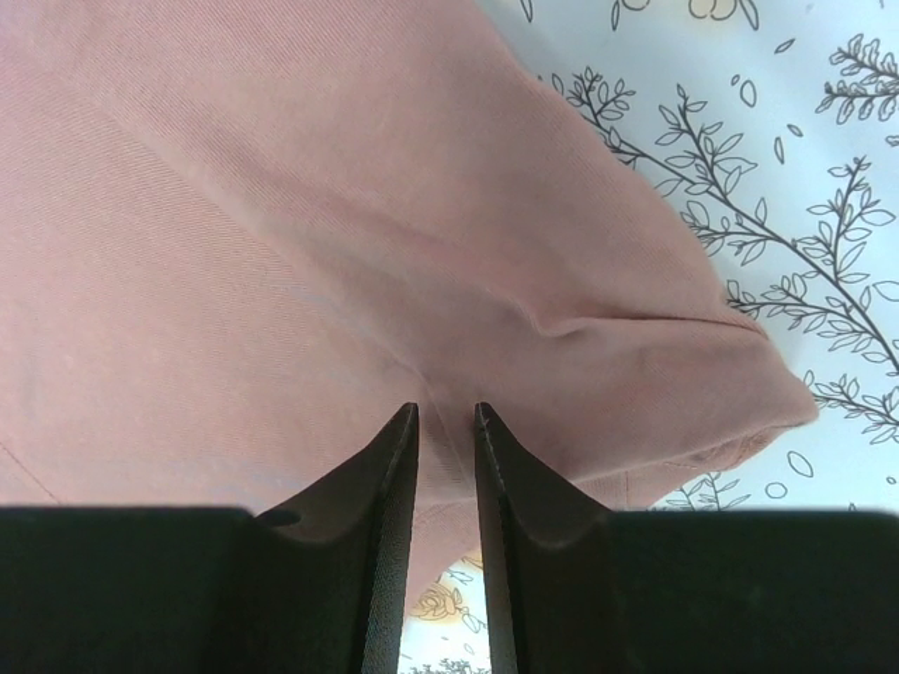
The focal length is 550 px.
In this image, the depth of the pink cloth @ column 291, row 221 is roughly 14 centimetres.
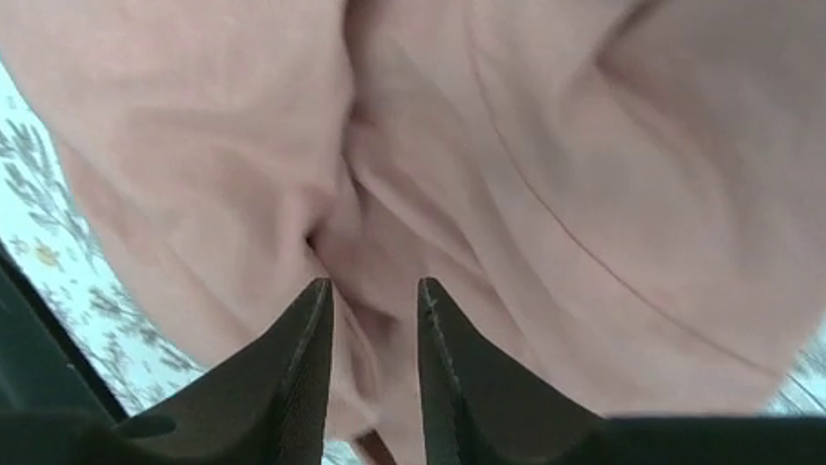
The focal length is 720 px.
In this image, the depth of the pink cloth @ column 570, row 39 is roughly 20 centimetres.
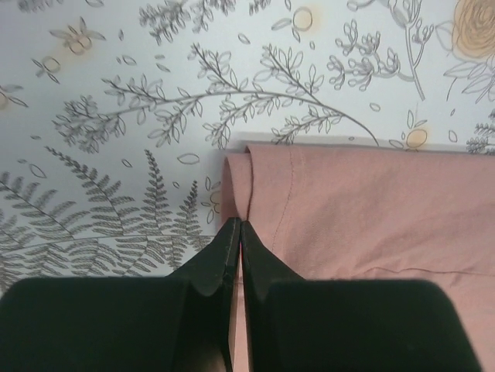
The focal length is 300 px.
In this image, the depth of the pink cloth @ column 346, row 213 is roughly 17 centimetres.
